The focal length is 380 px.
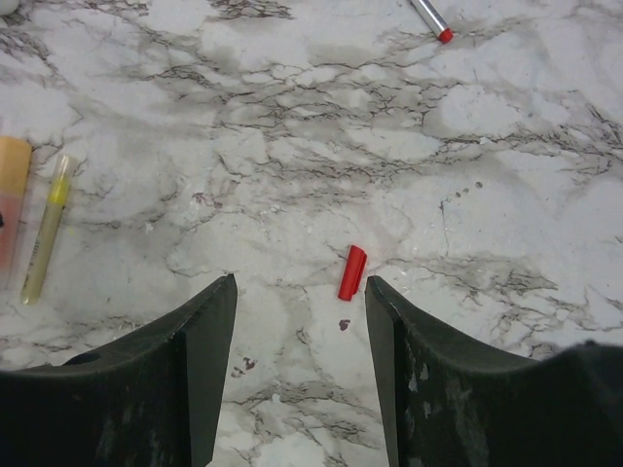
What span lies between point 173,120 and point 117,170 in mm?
61

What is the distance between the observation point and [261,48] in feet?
1.036

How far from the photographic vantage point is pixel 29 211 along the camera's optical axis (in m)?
0.302

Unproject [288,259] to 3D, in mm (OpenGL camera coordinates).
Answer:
(-20, -18, -300)

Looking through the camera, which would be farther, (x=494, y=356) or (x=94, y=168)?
(x=94, y=168)

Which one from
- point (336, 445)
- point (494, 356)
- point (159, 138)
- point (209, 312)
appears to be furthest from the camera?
point (159, 138)

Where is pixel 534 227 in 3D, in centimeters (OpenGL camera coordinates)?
(17.6, 0.7, -30.3)

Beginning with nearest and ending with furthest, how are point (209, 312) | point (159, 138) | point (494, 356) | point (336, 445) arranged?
point (494, 356)
point (209, 312)
point (336, 445)
point (159, 138)

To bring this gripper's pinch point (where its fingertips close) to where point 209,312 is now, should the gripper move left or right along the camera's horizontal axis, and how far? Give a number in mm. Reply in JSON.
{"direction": "left", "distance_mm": 25}

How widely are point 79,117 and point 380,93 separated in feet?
0.812

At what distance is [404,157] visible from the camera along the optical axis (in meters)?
0.308

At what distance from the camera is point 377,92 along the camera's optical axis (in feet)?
1.026

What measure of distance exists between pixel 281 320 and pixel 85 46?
280 mm

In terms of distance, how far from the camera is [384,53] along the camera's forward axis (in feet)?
1.037

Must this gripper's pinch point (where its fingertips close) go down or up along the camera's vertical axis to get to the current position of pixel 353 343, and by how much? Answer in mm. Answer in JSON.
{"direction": "down", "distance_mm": 63}

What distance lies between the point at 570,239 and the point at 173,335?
32.0 cm

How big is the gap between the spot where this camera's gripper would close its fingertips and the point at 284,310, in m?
0.153

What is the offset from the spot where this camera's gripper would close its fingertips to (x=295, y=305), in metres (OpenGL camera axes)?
(-0.009, -0.034, -0.147)

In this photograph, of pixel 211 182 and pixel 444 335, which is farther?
pixel 211 182

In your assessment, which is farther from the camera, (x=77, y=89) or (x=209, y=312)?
(x=77, y=89)

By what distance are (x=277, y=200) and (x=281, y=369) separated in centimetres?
13.1

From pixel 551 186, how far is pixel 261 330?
259 mm

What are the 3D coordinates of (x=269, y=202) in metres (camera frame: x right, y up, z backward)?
(-0.036, 0.027, -0.304)

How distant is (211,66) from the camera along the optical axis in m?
0.314

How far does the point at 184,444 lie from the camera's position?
92 millimetres

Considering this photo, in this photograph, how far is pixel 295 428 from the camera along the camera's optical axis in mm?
288

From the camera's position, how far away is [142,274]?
29.8 centimetres
